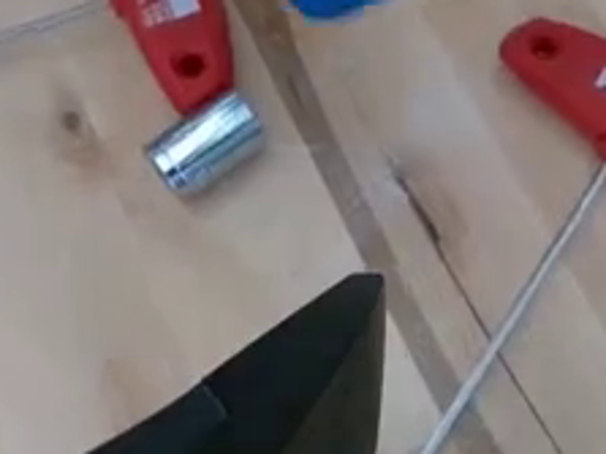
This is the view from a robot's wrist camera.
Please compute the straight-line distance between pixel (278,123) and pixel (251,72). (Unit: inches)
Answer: 0.7 inches
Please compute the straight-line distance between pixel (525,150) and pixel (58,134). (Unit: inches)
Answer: 4.6 inches
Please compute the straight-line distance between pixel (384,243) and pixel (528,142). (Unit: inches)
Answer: 1.8 inches
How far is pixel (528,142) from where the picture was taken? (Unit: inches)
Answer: 8.6 inches
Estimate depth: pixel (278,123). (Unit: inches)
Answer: 8.9 inches
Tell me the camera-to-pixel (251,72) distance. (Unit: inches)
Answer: 9.2 inches
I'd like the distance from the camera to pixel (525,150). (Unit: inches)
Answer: 8.6 inches
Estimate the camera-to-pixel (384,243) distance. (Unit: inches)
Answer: 8.4 inches
